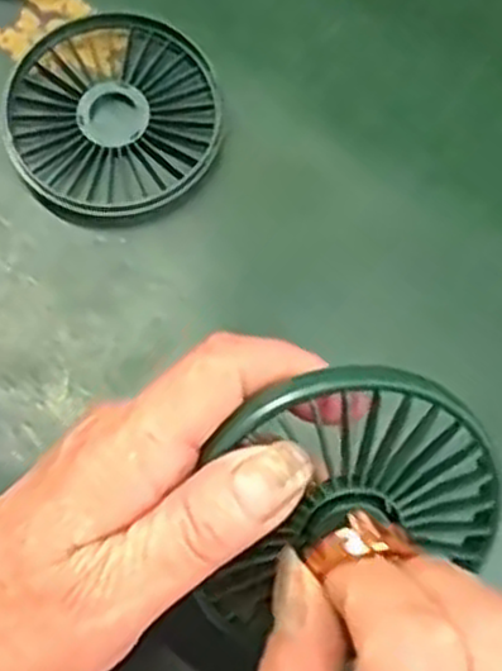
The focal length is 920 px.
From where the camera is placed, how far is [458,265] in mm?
373

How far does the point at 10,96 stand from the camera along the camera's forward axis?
1.183ft

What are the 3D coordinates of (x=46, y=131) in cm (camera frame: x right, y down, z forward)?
(-8.4, -8.4, 36.6)

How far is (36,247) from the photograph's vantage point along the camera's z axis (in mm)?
356

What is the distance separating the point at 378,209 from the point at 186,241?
0.077m

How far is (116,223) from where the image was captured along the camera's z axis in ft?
1.192

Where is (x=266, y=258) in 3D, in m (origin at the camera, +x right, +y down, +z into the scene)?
(0.005, -0.030, 0.363)

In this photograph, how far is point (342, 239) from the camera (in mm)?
370

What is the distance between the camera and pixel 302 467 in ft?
0.752

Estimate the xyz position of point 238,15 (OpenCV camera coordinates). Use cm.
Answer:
(-0.6, -13.5, 38.6)

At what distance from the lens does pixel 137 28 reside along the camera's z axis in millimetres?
376

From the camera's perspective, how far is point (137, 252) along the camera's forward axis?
361mm

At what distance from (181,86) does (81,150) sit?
4.9 centimetres

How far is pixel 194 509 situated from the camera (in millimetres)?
221
